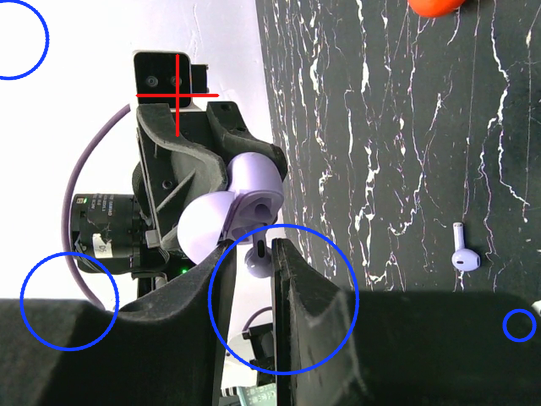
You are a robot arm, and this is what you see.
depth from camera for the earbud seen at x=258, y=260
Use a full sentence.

The distance between the camera and the earbud seen at x=258, y=260 comes out to 0.143 meters.

